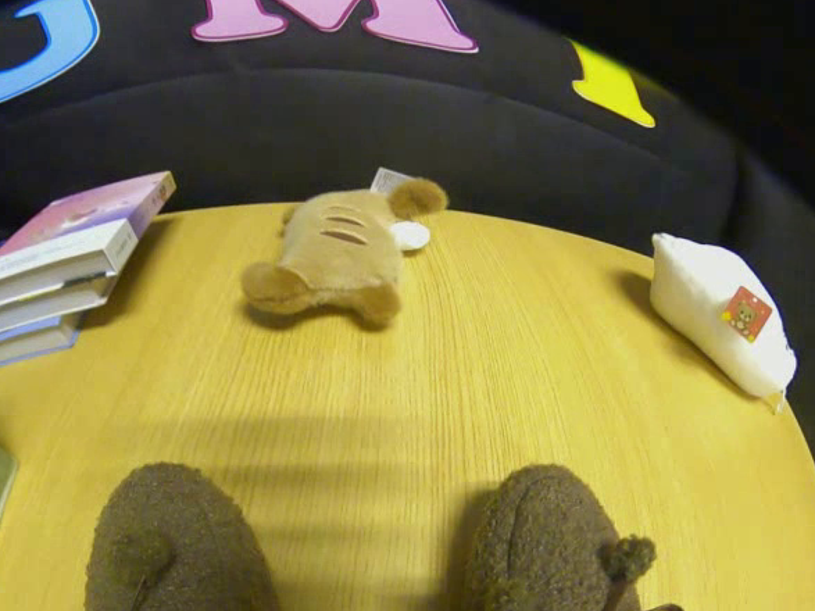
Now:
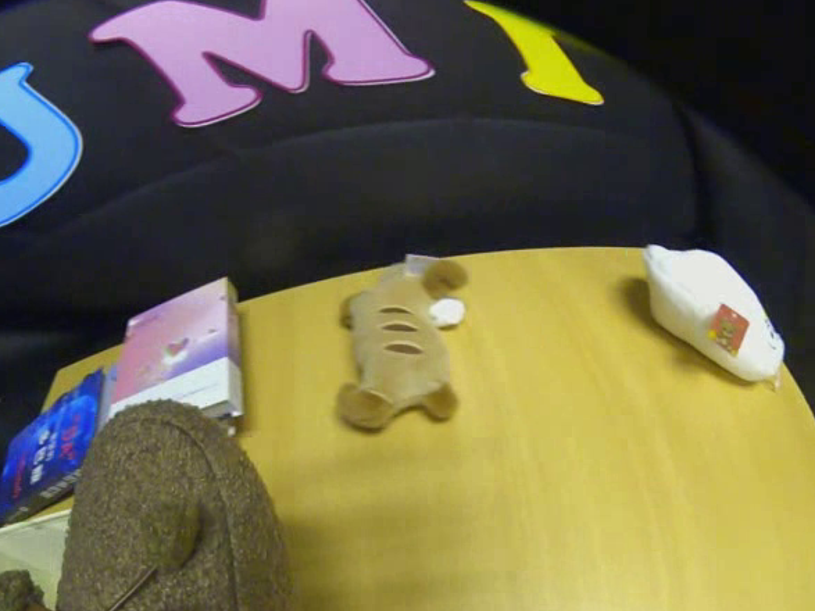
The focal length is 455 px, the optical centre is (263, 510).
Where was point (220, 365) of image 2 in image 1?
[113, 225]
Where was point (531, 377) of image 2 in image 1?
[498, 312]
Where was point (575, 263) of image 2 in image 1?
[575, 247]
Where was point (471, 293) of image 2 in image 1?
[443, 234]
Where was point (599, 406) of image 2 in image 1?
[580, 359]
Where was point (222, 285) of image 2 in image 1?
[162, 176]
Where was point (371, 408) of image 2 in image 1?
[283, 287]
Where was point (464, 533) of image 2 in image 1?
[372, 465]
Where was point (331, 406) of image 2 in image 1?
[234, 292]
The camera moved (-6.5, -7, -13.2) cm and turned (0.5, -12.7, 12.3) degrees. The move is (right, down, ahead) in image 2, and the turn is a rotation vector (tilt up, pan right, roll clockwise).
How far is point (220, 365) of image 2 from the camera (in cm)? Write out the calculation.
Match in image 1: (113, 225)
Lens distortion: too large to triangulate
Estimated depth ≈ 46.0 cm
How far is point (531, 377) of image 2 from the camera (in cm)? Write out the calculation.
Match in image 1: (498, 312)
Lens distortion: too large to triangulate
Estimated depth ≈ 39.5 cm
